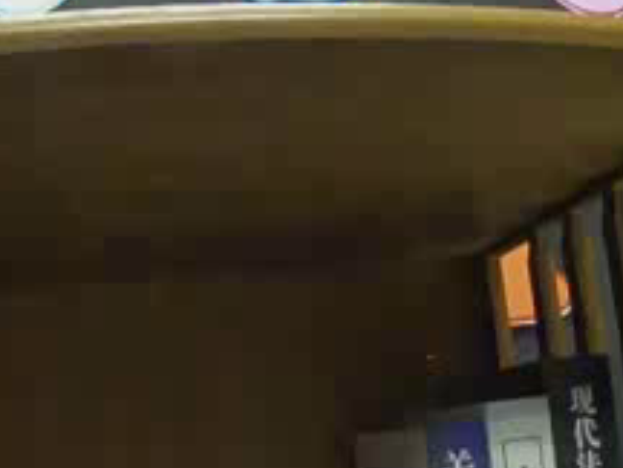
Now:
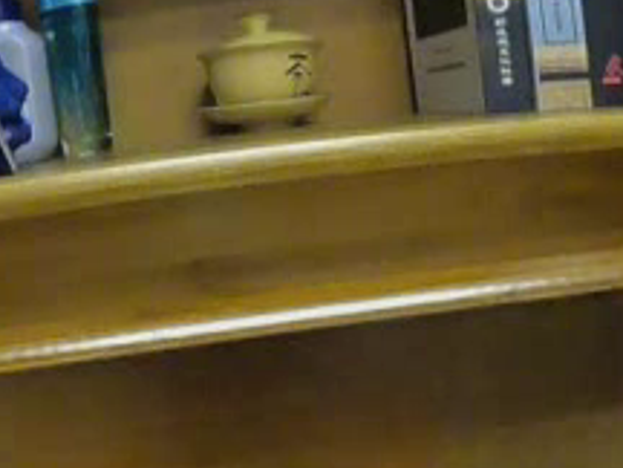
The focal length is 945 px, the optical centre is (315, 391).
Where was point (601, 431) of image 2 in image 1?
out of view
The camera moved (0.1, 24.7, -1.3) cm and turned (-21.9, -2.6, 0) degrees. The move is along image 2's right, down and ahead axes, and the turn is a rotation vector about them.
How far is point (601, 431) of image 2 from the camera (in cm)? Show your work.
Same point in image 1: out of view, so can't triangulate
Depth ~ 13.6 cm
